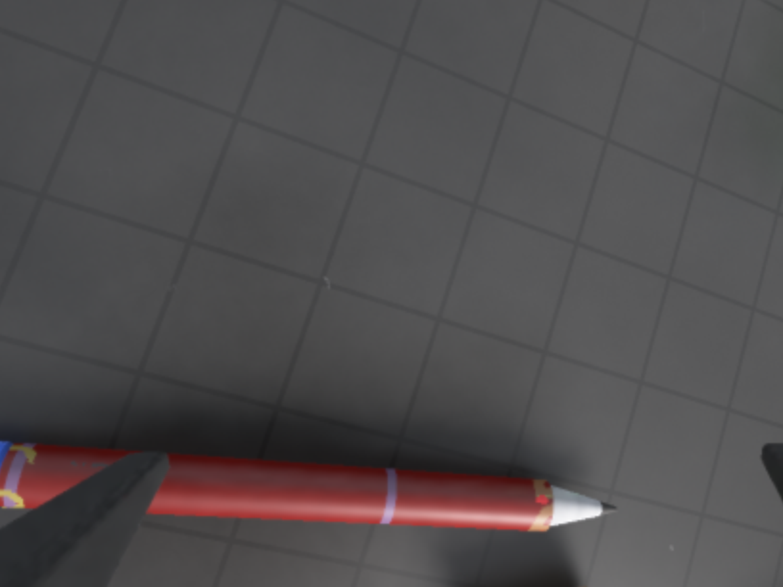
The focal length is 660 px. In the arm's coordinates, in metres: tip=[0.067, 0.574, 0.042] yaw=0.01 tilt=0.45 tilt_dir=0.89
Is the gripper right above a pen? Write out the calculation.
Pen: pixel (242, 488)
Going straight down, the gripper lands at: (421, 411)
Offset right in the picture ≈ -0.036 m
Offset up in the picture ≈ -0.010 m
Picture right, in the arm's axes = (cos(yaw), sin(yaw)) = (cos(0.01), sin(0.01)) = (1.000, 0.010)
Picture up, in the arm's axes = (-sin(yaw), cos(yaw)) = (-0.010, 1.000)
Move = offset right × picture right + offset up × picture up = -0.036 × (1.000, 0.010) + (-0.010) × (-0.010, 1.000) = (-0.036, -0.010) m
Target = tip + move = (0.067, 0.574) + (-0.036, -0.010) = (0.031, 0.564) m
Distance to move = √((-0.036)² + (-0.010)²) = 0.037 m
Lined up (within 0.02 m)? 0.037 ≥ 0.02, so no
